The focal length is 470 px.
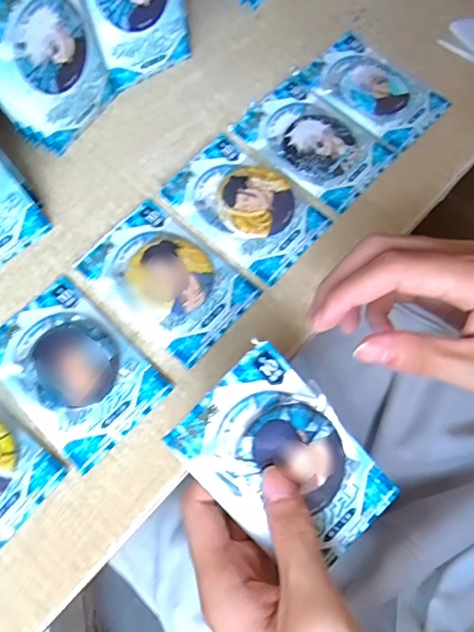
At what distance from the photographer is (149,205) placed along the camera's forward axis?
326 mm

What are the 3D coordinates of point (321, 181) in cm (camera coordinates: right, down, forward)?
(6.0, -9.6, 33.6)

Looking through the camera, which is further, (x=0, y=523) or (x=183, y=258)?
(x=183, y=258)

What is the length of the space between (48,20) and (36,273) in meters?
0.15

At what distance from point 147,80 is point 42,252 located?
0.515 feet

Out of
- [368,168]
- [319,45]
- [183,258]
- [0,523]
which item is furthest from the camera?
[319,45]

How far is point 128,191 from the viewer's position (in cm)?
33.1

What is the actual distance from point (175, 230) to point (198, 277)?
4.1 cm

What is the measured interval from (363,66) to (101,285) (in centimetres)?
26.6

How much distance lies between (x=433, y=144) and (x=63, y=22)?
0.27 metres

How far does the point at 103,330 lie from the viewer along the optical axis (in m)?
0.29

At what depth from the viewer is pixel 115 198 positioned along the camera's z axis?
33.0 centimetres

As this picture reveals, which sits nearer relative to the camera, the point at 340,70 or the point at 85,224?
the point at 85,224

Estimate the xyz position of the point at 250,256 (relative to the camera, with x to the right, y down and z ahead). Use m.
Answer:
(0.009, -0.040, 0.315)

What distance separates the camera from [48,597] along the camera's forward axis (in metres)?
0.25

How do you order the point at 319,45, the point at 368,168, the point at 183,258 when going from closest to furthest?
the point at 183,258 → the point at 368,168 → the point at 319,45

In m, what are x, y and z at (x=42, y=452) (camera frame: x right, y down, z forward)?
(-0.110, 0.078, 0.269)

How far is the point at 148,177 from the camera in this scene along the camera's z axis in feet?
1.10

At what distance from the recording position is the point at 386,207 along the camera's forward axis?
0.34 m

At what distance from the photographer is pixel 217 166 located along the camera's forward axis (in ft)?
1.11

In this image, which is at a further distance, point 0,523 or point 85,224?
point 85,224

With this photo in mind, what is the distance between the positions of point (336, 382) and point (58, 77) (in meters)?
0.30

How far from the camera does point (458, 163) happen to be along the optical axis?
35.8cm
